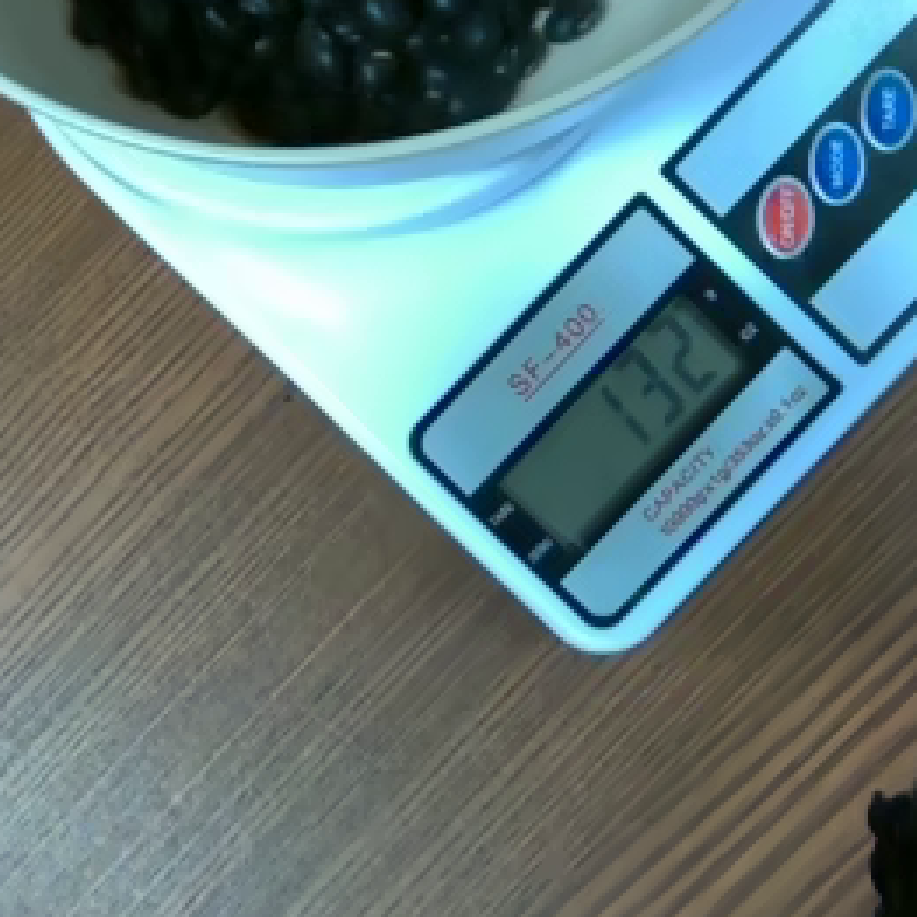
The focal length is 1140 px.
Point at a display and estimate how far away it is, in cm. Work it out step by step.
Location: (642, 407)
Edges: (535, 516), (718, 333)
Size in the image = √((718 − 535)² + (516 − 333)²) = 259 px
Real size ≈ 5.1 cm
Depth = focal length × real size ÷ size in the image = 1140 × 5.1 ÷ 259 = 22.4 cm
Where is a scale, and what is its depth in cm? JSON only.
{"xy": [596, 323], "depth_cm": 22.2}
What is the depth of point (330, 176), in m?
0.154
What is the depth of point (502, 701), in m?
0.241
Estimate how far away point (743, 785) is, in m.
0.236
